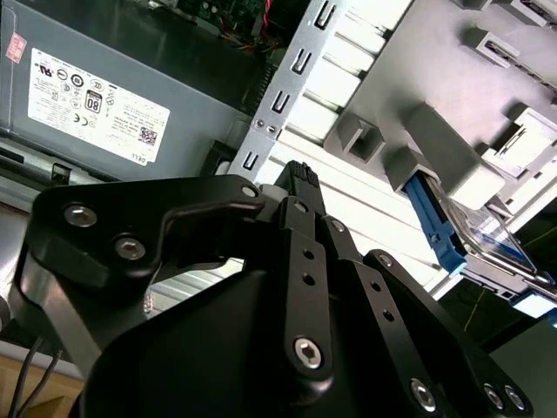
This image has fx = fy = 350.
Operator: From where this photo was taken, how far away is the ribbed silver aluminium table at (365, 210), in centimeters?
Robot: 41.6 centimeters
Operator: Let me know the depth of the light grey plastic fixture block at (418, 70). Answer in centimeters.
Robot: 31.9 centimeters
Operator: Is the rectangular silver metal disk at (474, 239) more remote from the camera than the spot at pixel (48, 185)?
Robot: Yes
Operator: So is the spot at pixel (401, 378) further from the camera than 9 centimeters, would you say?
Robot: No
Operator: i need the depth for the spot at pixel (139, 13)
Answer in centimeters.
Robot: 24.9 centimeters
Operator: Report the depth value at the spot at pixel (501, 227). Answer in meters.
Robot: 0.322 meters
